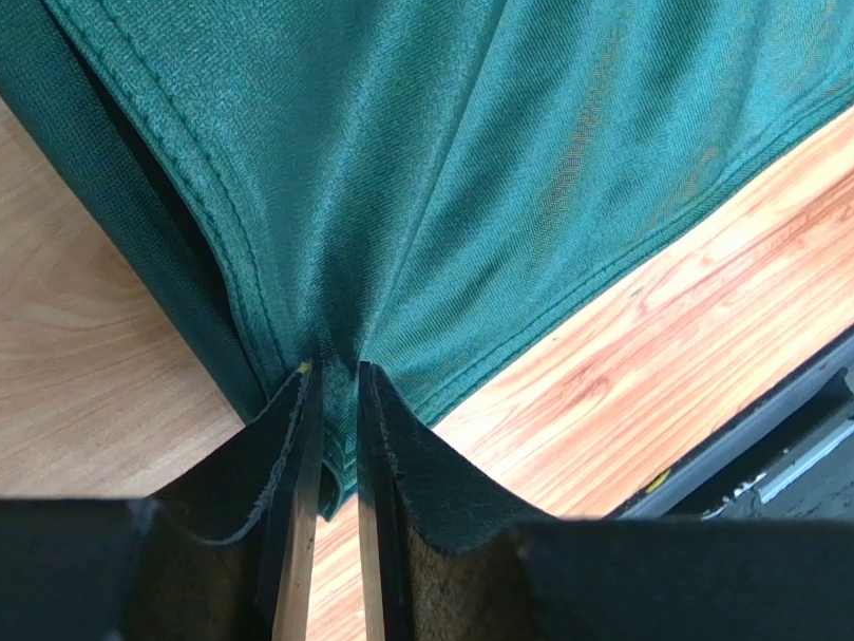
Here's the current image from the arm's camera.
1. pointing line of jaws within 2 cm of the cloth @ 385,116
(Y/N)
N.
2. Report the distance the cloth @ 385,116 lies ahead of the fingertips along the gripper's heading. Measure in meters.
0.03 m.
